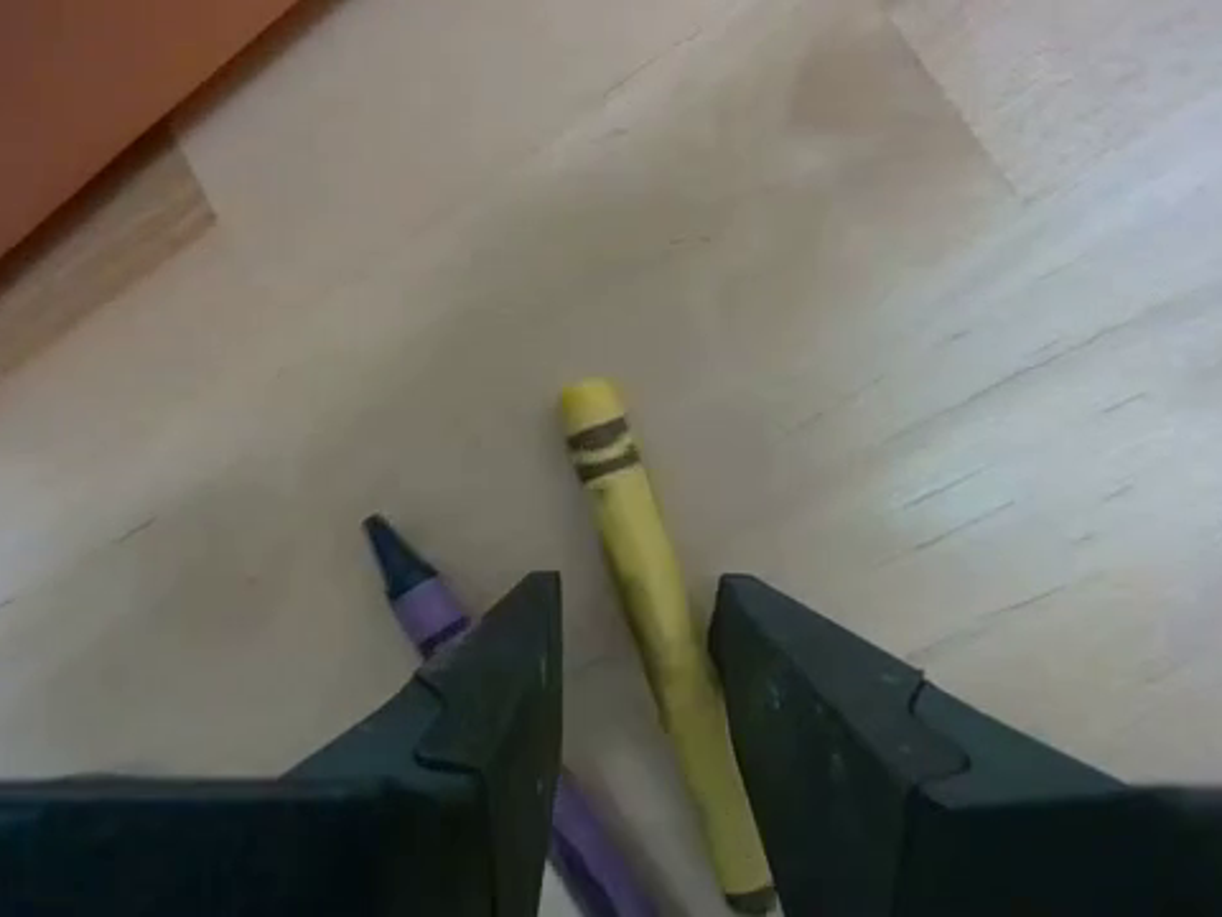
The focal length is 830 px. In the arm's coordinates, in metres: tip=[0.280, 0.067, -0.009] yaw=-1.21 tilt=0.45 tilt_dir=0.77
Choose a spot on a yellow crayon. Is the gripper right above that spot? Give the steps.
Yellow crayon: at (647, 566)
Spot straight below the gripper: (646, 609)
Offset right in the image ≈ 0.001 m
Offset up in the image ≈ 0.006 m
Image right, in the arm's axes = (cos(yaw), sin(yaw)) = (cos(-1.21), sin(-1.21)) = (0.353, -0.936)
Image up, in the arm's axes = (-sin(yaw), cos(yaw)) = (0.936, 0.353)
Move = offset right × image right + offset up × image up = 0.001 × (0.353, -0.936) + 0.006 × (0.936, 0.353) = (0.006, 0.001) m
Goal = tip + move = (0.280, 0.067) + (0.006, 0.001) = (0.286, 0.068) m
Length of the move = √(0.006² + 0.001²) = 0.006 m
Lined up (within 0.02 m)? 0.006 < 0.02, so yes
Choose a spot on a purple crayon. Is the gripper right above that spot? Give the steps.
Purple crayon: at (431, 612)
Spot straight below the gripper: (646, 609)
Offset right in the image ≈ -0.030 m
Offset up in the image ≈ -0.001 m
Image right, in the arm's axes = (cos(yaw), sin(yaw)) = (cos(-1.21), sin(-1.21)) = (0.353, -0.936)
Image up, in the arm's axes = (-sin(yaw), cos(yaw)) = (0.936, 0.353)
Move = offset right × image right + offset up × image up = -0.030 × (0.353, -0.936) + (-0.001) × (0.936, 0.353) = (-0.012, 0.028) m
Goal = tip + move = (0.280, 0.067) + (-0.012, 0.028) = (0.268, 0.095) m
Length of the move = √((-0.012)² + 0.028²) = 0.030 m
Lined up (within 0.02 m)? 0.030 ≥ 0.02, so no
